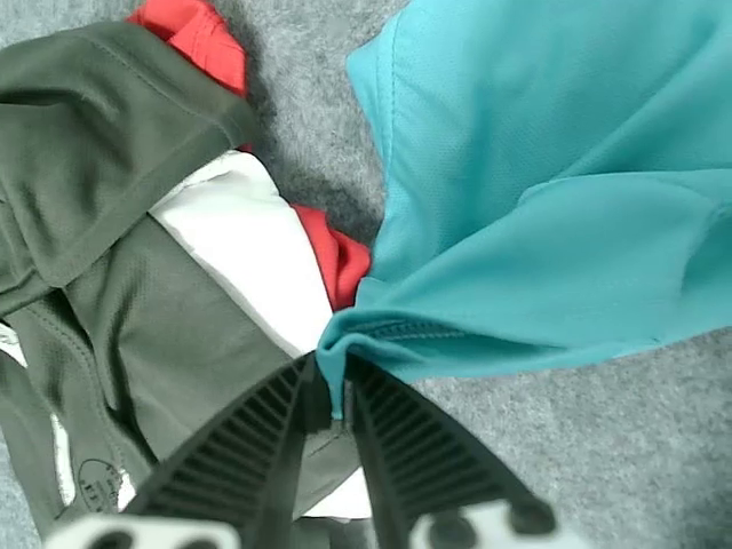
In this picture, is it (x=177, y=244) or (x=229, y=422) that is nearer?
(x=229, y=422)

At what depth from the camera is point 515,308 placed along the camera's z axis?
133 millimetres

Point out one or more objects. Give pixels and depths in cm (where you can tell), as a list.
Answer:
- red garment (193,29): 17.6 cm
- teal shirt (550,172)
- white garment (246,256): 16.7 cm
- dark green shirt (103,148): 16.8 cm

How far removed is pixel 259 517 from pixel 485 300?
7.7cm

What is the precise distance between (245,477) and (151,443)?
0.365ft

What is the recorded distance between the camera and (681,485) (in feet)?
0.59

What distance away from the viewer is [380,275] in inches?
6.91

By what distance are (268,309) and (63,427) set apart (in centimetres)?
9.3

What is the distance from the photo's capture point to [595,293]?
0.13 m

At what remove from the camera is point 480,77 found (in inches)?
6.27

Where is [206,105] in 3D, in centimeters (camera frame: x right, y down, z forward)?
(-5.0, -5.4, 17.2)

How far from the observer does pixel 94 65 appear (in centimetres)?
17.0

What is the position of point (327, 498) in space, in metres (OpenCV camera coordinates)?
(-0.009, 0.073, 0.167)

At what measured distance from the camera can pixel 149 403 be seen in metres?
0.18

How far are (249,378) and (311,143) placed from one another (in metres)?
0.09

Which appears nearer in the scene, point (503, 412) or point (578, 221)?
point (578, 221)

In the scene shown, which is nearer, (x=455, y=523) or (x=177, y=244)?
(x=455, y=523)

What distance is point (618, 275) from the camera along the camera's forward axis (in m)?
0.13
